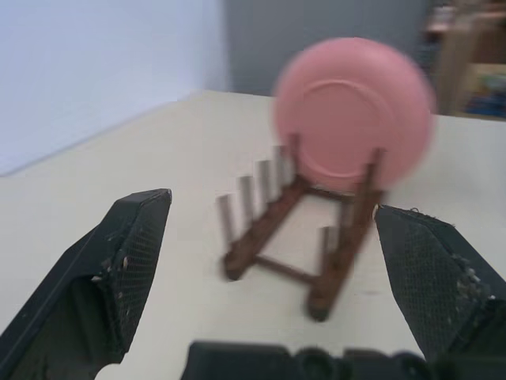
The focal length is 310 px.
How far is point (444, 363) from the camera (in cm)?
5.2
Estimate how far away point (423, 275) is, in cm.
7.6
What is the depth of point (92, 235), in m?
0.07
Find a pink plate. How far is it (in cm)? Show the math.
Position in the image: (353, 96)
Edges: (274, 114), (431, 114)
Span in pixels = 431 - 274 = 157 px
Real span ~ 16.0 cm
Depth = focal length * real span / span in pixels = 310 * 16.0 / 157 = 31.6 cm
